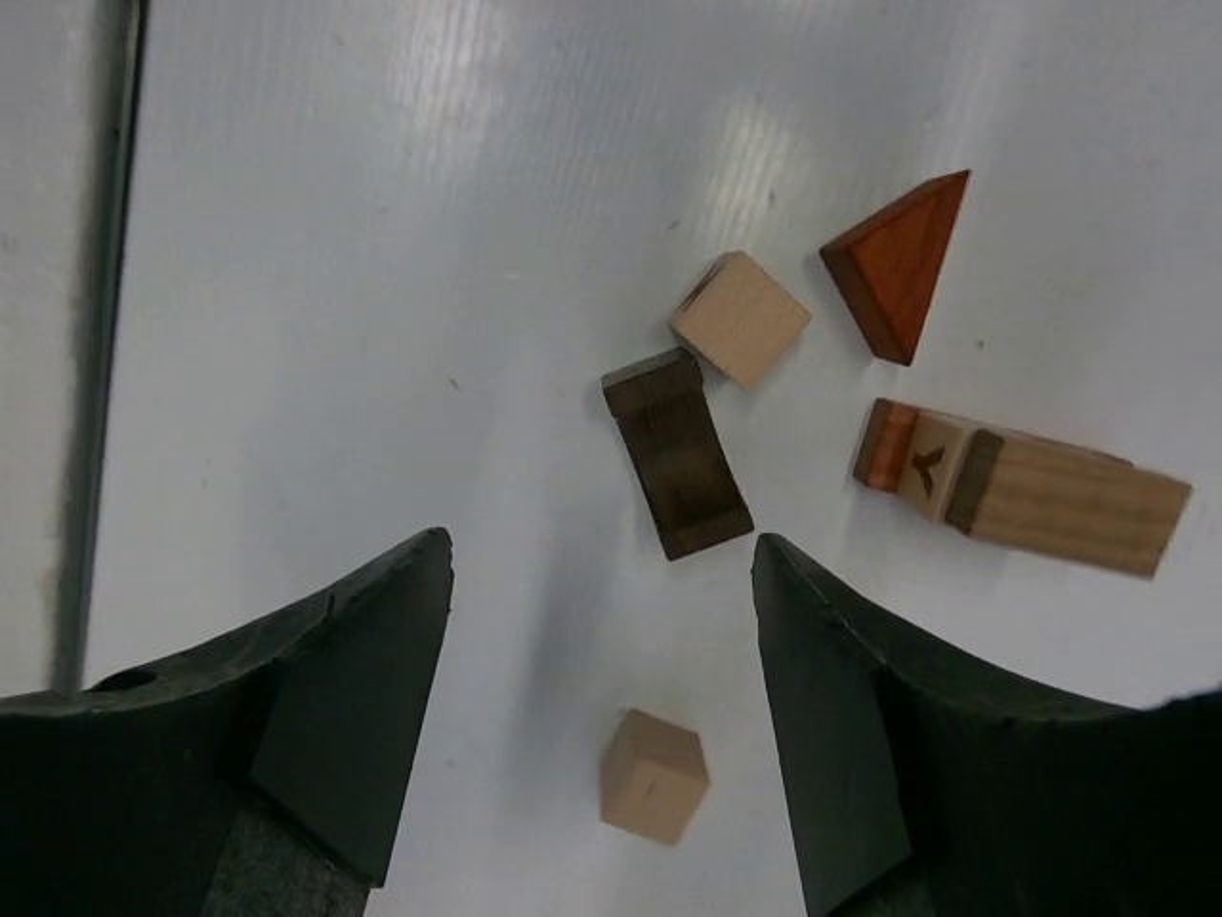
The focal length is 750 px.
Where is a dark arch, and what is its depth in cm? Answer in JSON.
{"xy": [678, 459], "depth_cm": 24.6}
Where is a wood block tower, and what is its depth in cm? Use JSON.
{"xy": [1041, 503], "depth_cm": 20.7}
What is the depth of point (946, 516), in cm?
22.1
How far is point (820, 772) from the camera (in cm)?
9.5
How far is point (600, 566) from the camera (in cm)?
26.9
